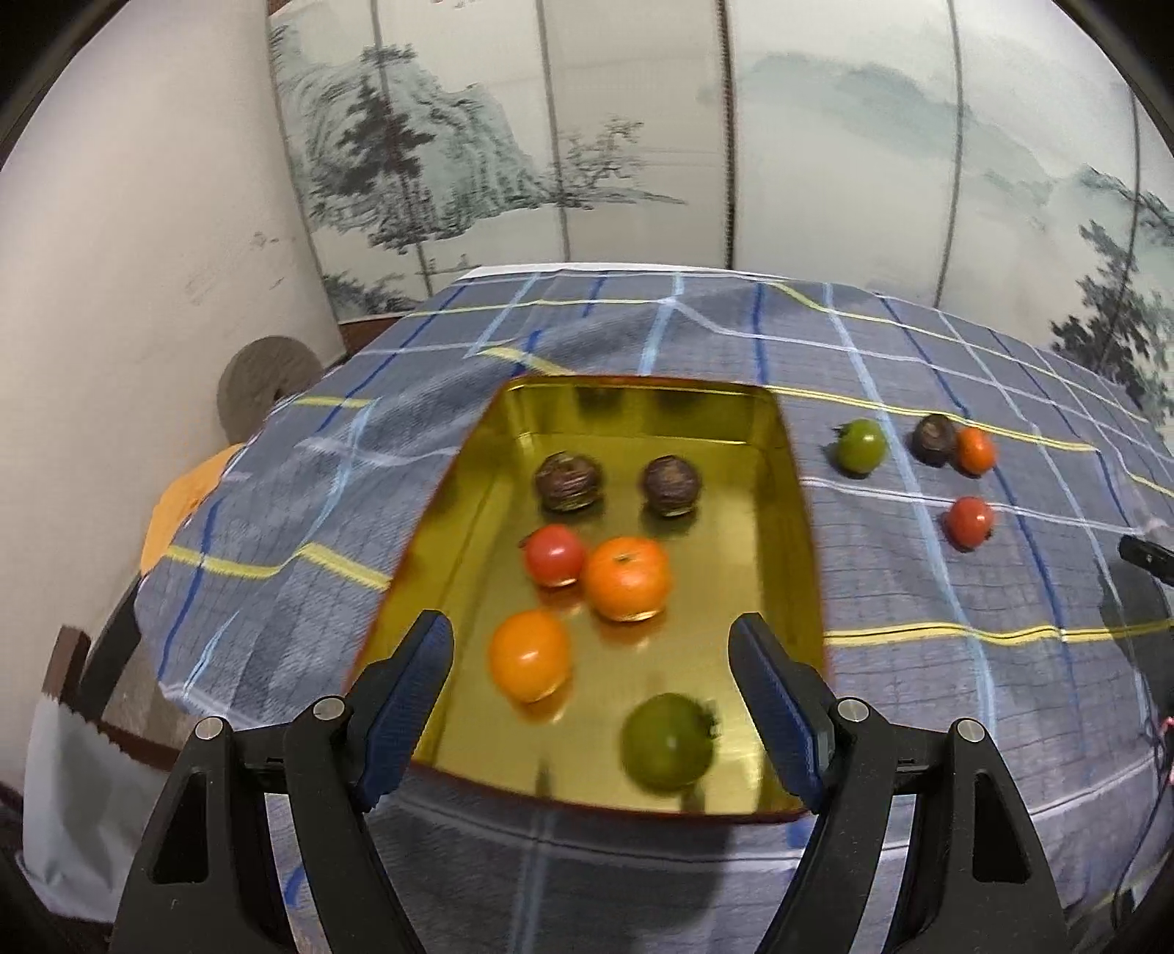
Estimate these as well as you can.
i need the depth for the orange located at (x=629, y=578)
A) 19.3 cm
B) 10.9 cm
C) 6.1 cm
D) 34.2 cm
A)
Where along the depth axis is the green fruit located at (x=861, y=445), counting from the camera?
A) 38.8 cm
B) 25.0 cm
B)
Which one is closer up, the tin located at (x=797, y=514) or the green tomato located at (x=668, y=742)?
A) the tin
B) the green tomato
B)
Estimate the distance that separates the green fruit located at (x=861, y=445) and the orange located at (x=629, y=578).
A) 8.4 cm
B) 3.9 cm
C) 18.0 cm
C)
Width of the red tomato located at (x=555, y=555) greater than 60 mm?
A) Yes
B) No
B)
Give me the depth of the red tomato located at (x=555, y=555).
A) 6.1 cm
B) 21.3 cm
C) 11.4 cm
B)
